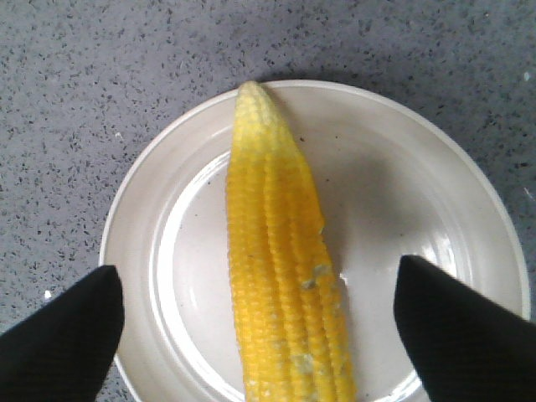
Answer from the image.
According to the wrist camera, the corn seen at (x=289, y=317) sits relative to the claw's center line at 4.0 cm down.
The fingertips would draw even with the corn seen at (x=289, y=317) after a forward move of 3.6 cm.
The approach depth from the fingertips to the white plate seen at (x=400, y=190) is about 7.8 cm.
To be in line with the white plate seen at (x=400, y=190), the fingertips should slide 6.7 cm to the right.
